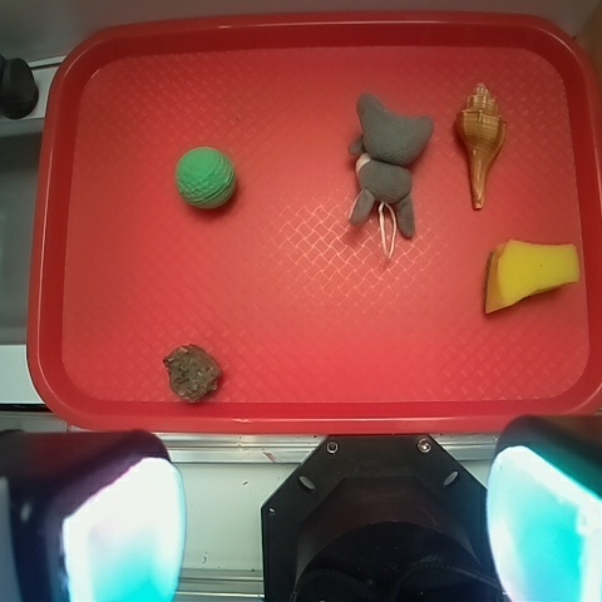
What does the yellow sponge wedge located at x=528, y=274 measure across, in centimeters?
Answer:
That'd be about 4 centimeters.
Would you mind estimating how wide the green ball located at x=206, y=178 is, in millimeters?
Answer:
I'd put it at 42 millimeters.
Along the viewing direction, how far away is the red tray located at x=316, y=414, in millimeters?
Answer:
The red tray located at x=316, y=414 sits about 282 millimeters away.
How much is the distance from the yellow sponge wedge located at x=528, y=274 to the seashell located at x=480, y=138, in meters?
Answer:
Best guess: 0.10 meters.
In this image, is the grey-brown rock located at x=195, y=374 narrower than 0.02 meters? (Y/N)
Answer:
N
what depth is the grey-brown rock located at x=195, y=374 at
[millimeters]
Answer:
I'd estimate 279 millimeters.
